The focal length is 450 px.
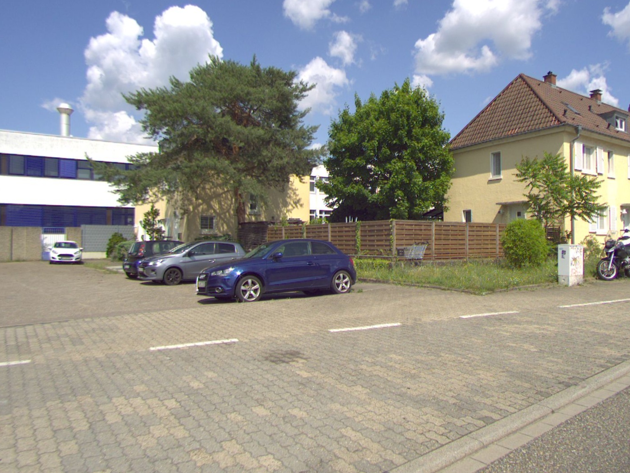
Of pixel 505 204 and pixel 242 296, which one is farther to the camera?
pixel 505 204

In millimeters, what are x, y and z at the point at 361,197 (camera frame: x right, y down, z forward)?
(2699, -2176, 25667)

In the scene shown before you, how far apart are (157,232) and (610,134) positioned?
2577 centimetres

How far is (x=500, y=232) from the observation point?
17.7 meters

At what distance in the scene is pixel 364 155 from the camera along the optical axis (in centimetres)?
2479

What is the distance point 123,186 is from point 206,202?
533 centimetres

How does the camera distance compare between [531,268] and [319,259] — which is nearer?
[319,259]

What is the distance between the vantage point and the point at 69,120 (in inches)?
1964

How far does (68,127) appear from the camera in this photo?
50.0 metres

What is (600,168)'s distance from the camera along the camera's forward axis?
21425 mm

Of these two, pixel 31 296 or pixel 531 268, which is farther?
pixel 531 268

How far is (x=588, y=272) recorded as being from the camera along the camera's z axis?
43.3 feet

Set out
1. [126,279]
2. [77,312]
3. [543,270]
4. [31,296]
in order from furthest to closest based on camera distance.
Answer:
[126,279]
[543,270]
[31,296]
[77,312]

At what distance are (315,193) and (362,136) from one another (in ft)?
101

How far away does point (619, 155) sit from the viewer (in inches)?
887

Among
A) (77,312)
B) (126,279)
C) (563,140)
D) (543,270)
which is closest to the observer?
(77,312)

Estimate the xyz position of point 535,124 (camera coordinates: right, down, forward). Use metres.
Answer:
(11.00, -5.35, 21.39)

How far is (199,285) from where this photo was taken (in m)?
10.1

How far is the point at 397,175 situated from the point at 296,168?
528cm

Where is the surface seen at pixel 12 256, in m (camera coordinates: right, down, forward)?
(-21.42, 1.31, 33.40)

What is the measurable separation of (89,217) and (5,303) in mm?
32713

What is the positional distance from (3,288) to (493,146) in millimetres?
22017

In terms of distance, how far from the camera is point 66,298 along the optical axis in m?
11.2
